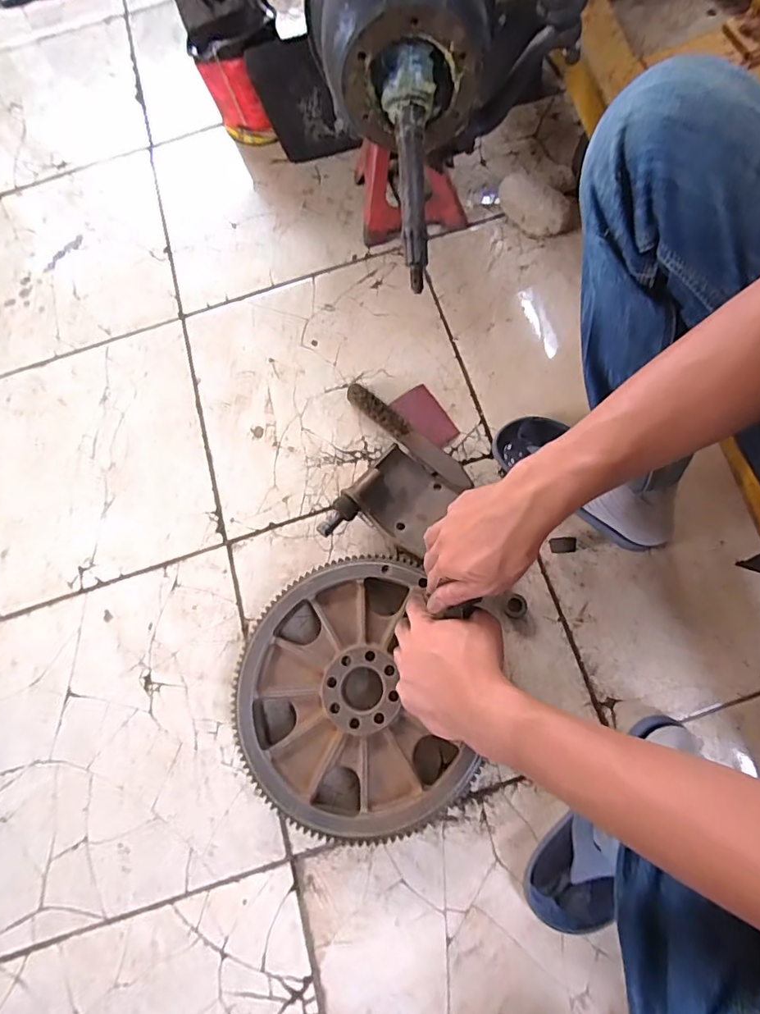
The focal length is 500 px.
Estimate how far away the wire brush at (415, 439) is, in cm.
73.6
